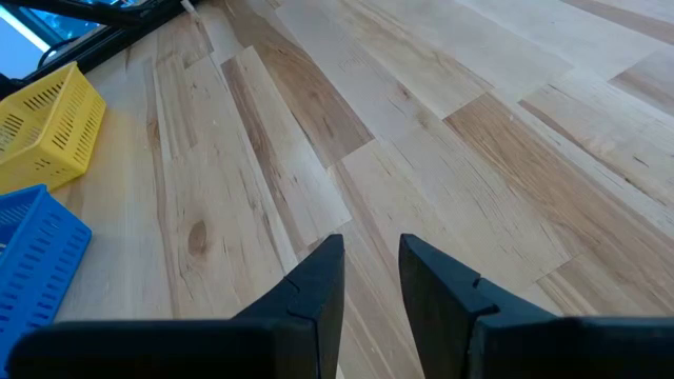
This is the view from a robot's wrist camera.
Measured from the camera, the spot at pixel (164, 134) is 0.358 m away.
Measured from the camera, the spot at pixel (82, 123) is 0.390 m away.
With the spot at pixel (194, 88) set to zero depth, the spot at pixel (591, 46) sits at -0.160 m.
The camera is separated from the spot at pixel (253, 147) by 0.295 m.
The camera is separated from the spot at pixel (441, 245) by 0.191 m.
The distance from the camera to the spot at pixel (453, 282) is 0.073 m.
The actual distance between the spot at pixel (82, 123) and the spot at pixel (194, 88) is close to 0.135 m.
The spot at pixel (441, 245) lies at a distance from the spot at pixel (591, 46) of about 0.173 m.
